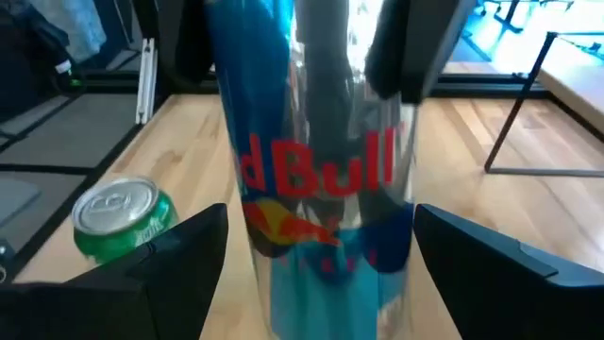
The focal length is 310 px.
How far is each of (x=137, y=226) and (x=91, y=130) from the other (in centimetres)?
40.8

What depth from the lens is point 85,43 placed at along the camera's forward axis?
2.496 m

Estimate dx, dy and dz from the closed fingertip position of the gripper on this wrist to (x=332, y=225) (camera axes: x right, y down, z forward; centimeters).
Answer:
(-0.3, -0.5, -3.2)

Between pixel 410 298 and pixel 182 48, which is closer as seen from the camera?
pixel 182 48

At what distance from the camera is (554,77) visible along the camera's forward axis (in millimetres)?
296

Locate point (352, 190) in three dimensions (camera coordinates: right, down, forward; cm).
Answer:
(1.2, 0.5, 7.3)

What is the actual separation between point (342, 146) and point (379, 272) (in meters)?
0.040

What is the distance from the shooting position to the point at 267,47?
6.2 cm

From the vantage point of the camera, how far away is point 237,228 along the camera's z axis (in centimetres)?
34.8

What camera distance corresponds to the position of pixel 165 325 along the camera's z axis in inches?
2.58

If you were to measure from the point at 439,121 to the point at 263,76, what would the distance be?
515 mm

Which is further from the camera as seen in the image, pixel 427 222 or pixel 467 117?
pixel 467 117

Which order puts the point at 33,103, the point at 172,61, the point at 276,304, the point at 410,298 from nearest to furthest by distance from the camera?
the point at 172,61, the point at 276,304, the point at 410,298, the point at 33,103

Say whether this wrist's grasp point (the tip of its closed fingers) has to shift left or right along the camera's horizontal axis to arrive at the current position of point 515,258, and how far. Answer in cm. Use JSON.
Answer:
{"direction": "right", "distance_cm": 3.7}

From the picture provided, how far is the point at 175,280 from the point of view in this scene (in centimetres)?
6.9

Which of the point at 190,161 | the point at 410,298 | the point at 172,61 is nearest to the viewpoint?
the point at 172,61

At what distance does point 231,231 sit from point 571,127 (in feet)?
1.834

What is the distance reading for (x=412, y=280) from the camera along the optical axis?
294 mm

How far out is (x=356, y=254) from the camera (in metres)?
0.081

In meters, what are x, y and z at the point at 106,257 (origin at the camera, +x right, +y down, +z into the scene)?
(-0.123, 0.055, 0.193)

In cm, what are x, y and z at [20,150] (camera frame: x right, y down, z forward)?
(-43.4, -3.0, 47.3)

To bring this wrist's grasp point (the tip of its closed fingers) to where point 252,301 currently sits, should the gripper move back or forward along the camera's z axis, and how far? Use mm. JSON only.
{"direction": "forward", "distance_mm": 171}

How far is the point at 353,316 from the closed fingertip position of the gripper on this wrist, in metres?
0.032

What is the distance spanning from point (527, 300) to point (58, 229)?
1.409 ft

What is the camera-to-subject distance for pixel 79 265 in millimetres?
309

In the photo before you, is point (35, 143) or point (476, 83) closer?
point (35, 143)

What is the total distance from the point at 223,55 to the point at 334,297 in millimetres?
69
